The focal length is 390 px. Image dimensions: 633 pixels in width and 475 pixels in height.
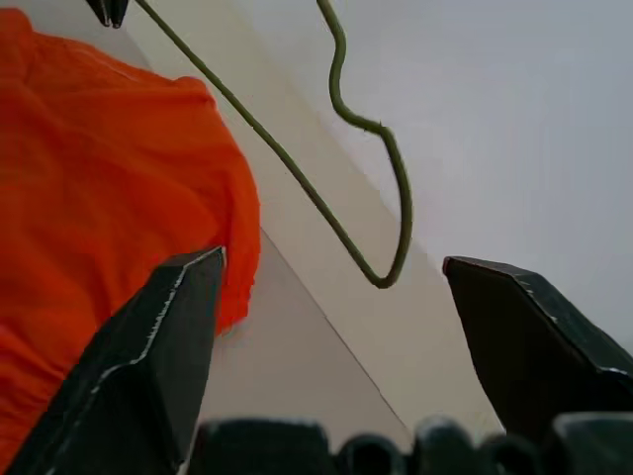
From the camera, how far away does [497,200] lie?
0.68m

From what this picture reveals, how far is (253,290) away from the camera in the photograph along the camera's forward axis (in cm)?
43.3

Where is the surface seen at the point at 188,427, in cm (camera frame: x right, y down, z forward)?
(-2.3, 3.5, 7.2)

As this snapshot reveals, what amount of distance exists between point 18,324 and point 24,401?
4.6 cm

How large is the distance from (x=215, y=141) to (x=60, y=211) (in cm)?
17.0

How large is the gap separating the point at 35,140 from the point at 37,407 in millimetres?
218

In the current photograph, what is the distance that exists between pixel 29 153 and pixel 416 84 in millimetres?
592

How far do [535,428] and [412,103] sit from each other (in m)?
0.70

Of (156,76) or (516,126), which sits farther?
(516,126)

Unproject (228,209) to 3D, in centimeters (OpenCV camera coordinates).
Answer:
(-8.3, -2.8, 39.4)

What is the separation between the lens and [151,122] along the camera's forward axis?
1.288 ft

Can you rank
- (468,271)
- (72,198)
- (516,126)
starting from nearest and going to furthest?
(468,271) → (72,198) → (516,126)

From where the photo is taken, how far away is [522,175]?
2.137 feet

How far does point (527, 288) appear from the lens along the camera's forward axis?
0.07 m

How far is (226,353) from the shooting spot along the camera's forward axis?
363mm

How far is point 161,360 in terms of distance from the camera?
0.06 metres

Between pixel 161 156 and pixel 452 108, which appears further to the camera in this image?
pixel 452 108

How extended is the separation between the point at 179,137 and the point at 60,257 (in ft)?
0.58

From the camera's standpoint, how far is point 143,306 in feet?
0.22

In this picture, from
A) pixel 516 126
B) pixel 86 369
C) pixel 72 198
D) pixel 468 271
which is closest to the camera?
pixel 86 369

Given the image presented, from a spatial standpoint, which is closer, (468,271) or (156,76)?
(468,271)

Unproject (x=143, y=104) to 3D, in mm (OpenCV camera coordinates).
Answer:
(-170, -135, 395)

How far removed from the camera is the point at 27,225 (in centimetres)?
28.1
